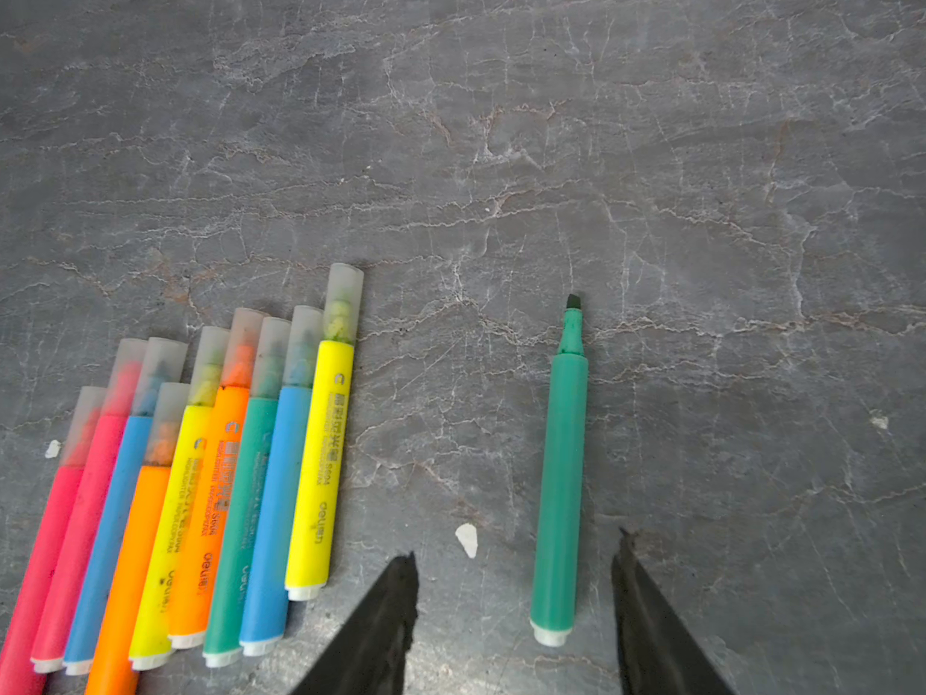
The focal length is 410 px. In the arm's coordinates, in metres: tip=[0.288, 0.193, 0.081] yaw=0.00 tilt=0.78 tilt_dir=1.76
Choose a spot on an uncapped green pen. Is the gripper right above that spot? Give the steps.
Uncapped green pen: pixel (560, 476)
Where the gripper would land: (534, 543)
Error right in the image ~ 0.011 m
Error up in the image ~ 0.022 m
Image right, in the arm's axes = (cos(yaw), sin(yaw)) = (cos(0.00), sin(0.00)) = (1.000, 0.000)
Image up, in the arm's axes = (-sin(yaw), cos(yaw)) = (0.000, 1.000)
Move = error right * image right + error up * image up = 0.011 * (1.000, 0.000) + 0.022 * (0.000, 1.000) = (0.011, 0.022) m
Target = tip + move = (0.288, 0.193) + (0.011, 0.022) = (0.299, 0.215) m
Distance to move = sqrt(0.011**2 + 0.022**2) = 0.025 m
Lined up (within 0.02 m)? 0.025 >= 0.02, so no
